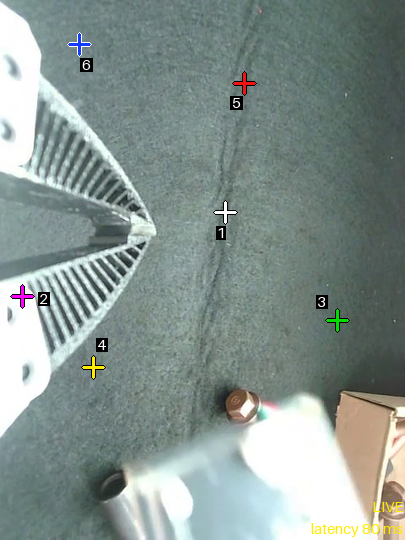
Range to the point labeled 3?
around 0.345 m
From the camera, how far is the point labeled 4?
around 0.225 m
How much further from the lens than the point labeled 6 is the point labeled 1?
around 0.053 m
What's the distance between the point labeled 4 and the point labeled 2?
around 0.158 m
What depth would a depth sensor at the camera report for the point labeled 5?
around 0.290 m
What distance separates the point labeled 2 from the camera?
around 0.078 m
